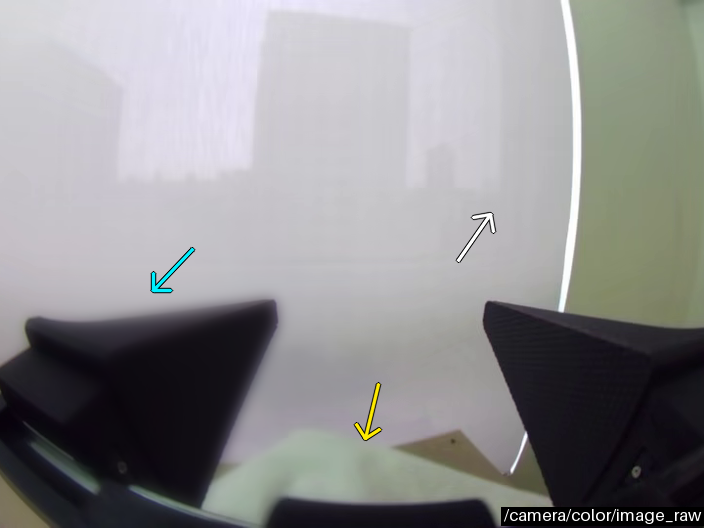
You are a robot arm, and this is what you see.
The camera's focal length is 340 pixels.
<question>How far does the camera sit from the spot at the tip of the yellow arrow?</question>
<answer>About 51.2 centimeters</answer>
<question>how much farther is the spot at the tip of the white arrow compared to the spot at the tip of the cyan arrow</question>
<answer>About 9.3 centimeters</answer>
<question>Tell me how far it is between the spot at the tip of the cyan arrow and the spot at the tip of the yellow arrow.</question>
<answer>About 39.6 centimeters</answer>
